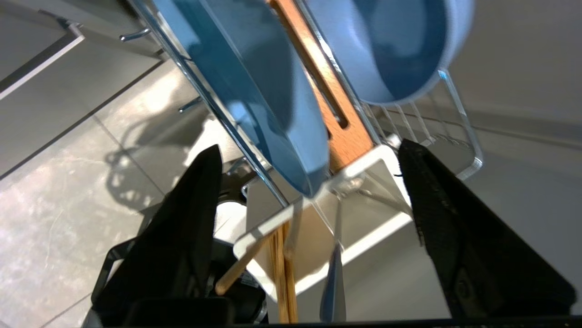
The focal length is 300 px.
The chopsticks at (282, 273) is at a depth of 266 millimeters.
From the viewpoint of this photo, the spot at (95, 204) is 843 millimeters away.
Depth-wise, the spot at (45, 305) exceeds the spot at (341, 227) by 642 millimeters.
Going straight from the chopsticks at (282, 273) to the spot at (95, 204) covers 799 millimeters.
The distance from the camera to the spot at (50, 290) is 913 millimeters.
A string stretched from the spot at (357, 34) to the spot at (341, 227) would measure 182 millimeters.
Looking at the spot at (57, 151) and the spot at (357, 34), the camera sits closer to the spot at (357, 34).
